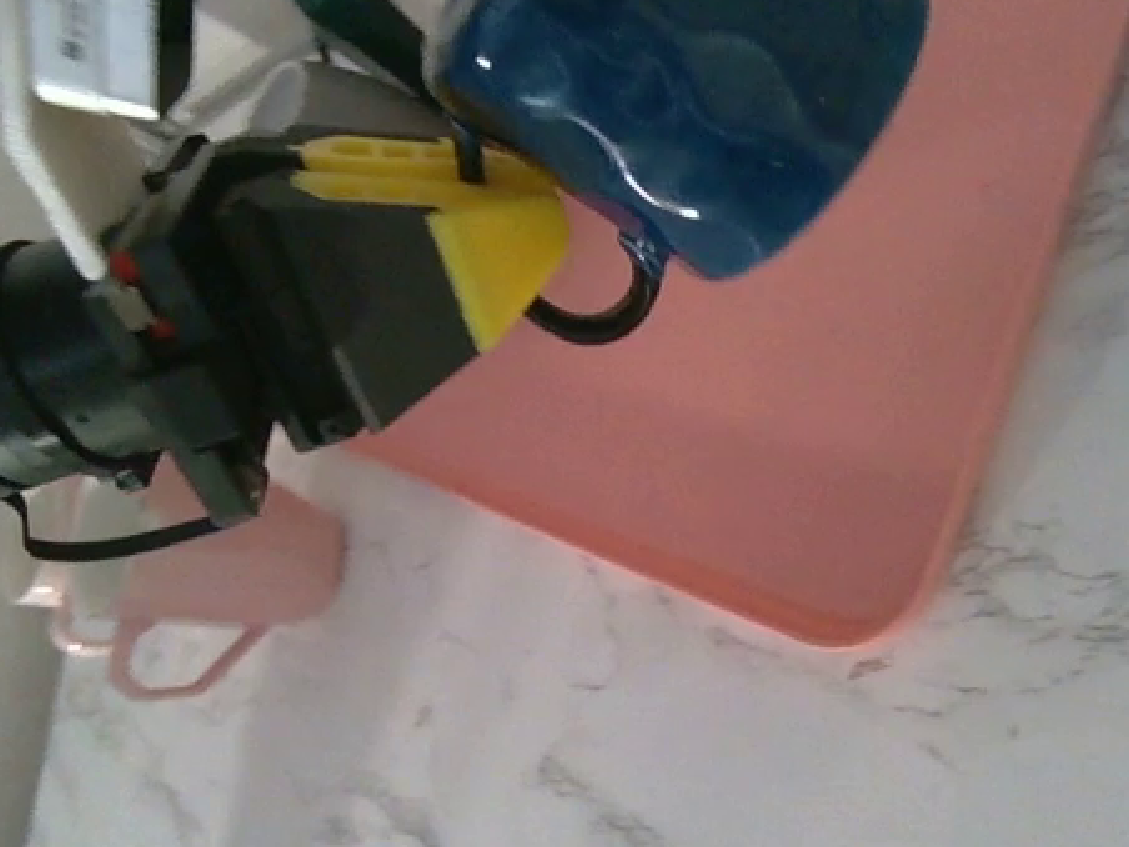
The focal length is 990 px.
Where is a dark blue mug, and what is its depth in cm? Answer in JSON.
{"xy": [705, 73], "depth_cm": 20.4}
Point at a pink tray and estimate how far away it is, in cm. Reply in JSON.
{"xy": [775, 453], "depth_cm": 34.4}
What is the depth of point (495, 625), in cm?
42.9
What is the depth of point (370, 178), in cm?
23.6
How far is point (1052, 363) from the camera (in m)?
0.288
